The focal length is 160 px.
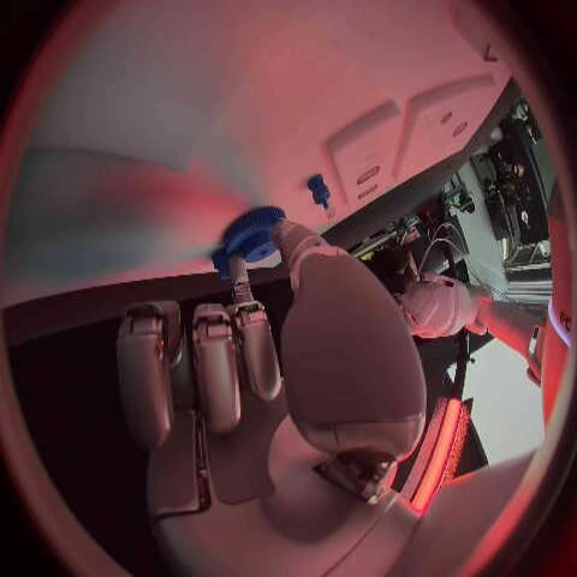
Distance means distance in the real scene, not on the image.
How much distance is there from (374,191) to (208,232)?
0.626ft

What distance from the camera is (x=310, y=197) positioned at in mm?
142

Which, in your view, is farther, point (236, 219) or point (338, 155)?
point (236, 219)

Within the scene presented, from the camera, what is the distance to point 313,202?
6.02 inches

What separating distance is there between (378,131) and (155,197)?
0.442 ft

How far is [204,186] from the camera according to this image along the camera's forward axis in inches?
2.99

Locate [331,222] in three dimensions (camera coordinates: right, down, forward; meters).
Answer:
(0.071, -0.079, 0.232)

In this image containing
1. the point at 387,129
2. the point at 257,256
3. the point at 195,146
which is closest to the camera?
the point at 195,146

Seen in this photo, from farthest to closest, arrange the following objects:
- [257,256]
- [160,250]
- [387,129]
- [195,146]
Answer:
[257,256]
[160,250]
[387,129]
[195,146]

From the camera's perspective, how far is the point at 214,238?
13.0 cm

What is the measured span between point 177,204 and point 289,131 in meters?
0.069

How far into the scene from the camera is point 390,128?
74mm

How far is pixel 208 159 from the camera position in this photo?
62mm

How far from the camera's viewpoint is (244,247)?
0.444 ft

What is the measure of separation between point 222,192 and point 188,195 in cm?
2.1

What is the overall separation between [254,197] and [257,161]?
1.19 inches

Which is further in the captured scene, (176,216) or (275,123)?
(176,216)

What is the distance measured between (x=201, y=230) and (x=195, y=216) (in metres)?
0.017

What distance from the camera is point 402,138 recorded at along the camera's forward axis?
8.7 centimetres

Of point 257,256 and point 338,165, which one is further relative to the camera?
point 257,256

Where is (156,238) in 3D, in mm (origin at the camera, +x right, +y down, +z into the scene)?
(-87, -27, 88)

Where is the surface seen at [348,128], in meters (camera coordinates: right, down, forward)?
(0.039, -0.078, 0.075)

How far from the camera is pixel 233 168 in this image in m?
0.075
